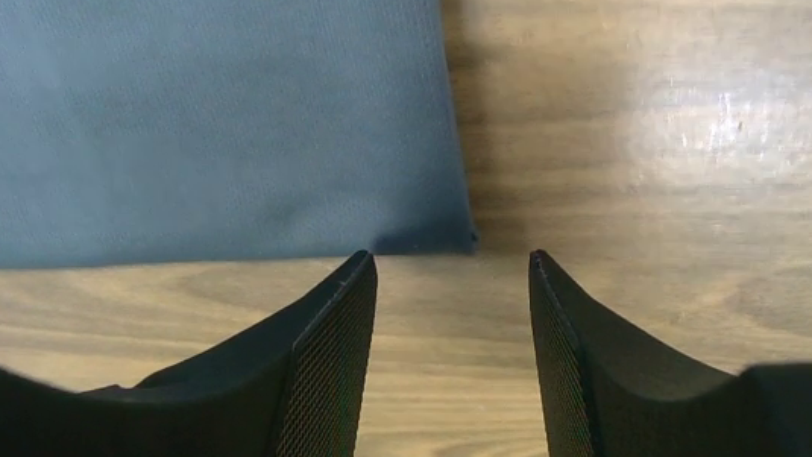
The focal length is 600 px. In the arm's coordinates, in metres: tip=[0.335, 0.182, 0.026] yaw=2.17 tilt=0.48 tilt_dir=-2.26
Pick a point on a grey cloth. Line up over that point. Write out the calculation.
Grey cloth: at (217, 81)
Where the gripper would land: (456, 243)
Offset right in the picture: about -0.059 m
Offset up in the picture: about 0.043 m
Picture right, in the arm's axes = (cos(yaw), sin(yaw)) = (cos(2.17), sin(2.17)) = (-0.564, 0.826)
Picture up, in the arm's axes = (-sin(yaw), cos(yaw)) = (-0.826, -0.564)
Move = offset right * picture right + offset up * picture up = -0.059 * (-0.564, 0.826) + 0.043 * (-0.826, -0.564) = (-0.002, -0.073) m
New position = tip + move = (0.335, 0.182) + (-0.002, -0.073) = (0.333, 0.109) m
Distance to move = sqrt((-0.002)^2 + (-0.073)^2) = 0.073 m
Lined up before moving (within 0.02 m)? 0.073 >= 0.02, so no
